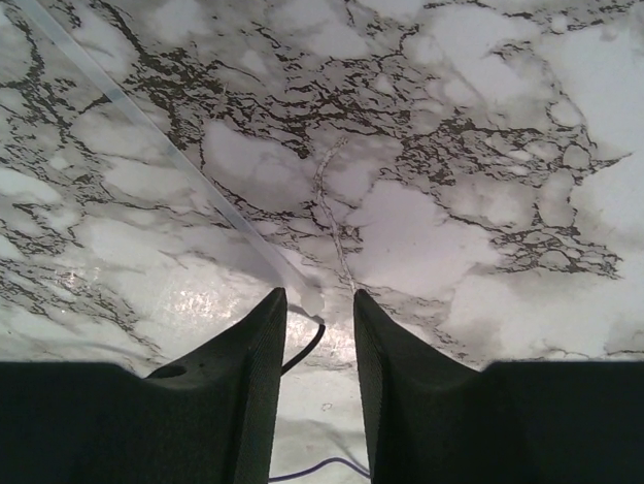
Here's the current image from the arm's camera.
Looking through the camera, the point at <393, 339> is about 95 millimetres away.
In terms of distance to the camera, between the point at <635, 406> and the point at <450, 213> the larger belongs to the point at <450, 213>.
The point at <375, 172> sits 142 millimetres from the camera.
